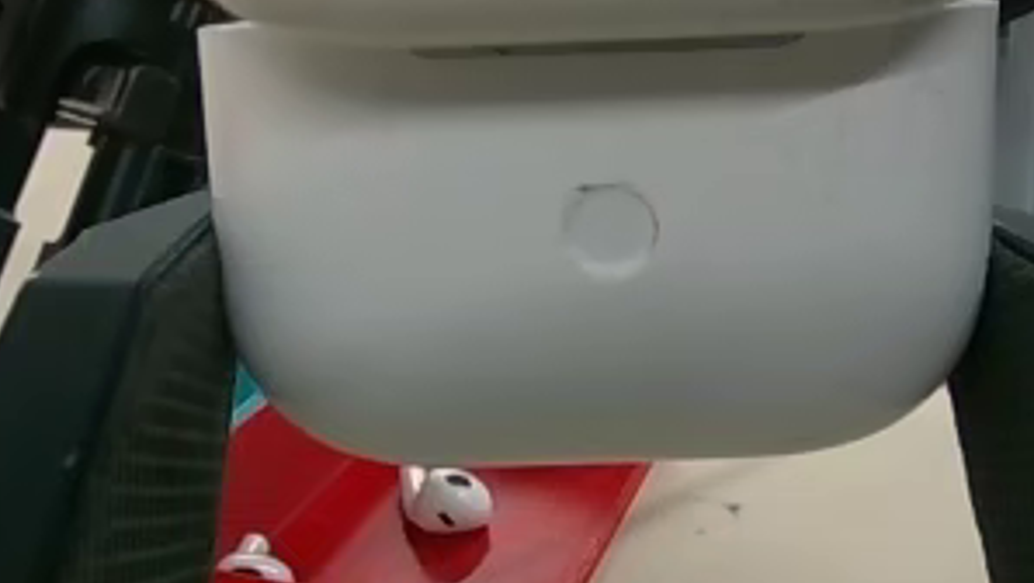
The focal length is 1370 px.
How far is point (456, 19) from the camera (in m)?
0.079
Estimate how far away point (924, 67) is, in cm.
8.4
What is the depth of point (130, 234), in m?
0.090
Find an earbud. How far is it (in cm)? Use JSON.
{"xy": [442, 497], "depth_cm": 31.7}
